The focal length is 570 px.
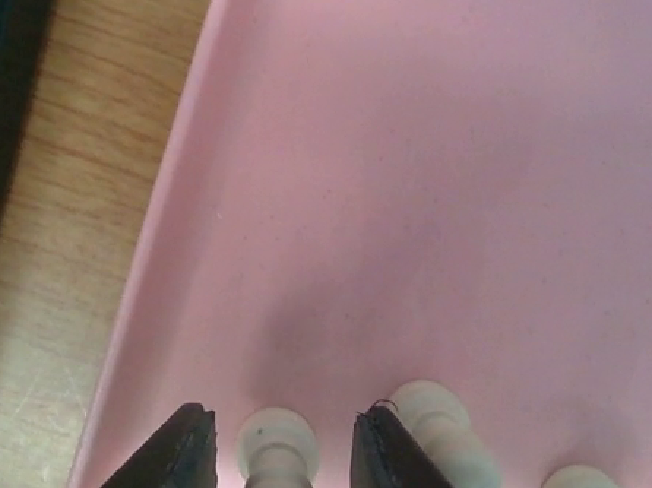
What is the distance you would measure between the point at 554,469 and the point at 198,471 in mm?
78

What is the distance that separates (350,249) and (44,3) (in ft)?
0.235

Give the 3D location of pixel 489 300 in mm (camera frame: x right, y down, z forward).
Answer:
(31, 11, 114)

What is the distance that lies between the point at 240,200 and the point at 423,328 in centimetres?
4.3

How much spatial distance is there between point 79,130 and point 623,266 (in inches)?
4.26

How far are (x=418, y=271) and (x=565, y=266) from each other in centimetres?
2.9

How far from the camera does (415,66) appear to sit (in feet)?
0.350

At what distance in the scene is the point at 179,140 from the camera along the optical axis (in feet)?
0.313

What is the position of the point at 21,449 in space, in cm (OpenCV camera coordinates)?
(-6.2, 4.2, 11.2)

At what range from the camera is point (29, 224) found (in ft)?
0.348

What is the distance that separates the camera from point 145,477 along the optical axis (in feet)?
0.217

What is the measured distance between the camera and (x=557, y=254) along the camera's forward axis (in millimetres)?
114

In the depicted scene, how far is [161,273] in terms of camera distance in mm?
103

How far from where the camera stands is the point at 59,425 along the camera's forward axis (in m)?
0.112

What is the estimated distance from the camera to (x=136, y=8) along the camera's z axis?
4.05 inches

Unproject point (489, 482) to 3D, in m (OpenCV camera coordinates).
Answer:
(0.025, 0.037, 0.091)

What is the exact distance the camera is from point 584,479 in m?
0.117

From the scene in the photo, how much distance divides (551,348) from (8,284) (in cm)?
10.8
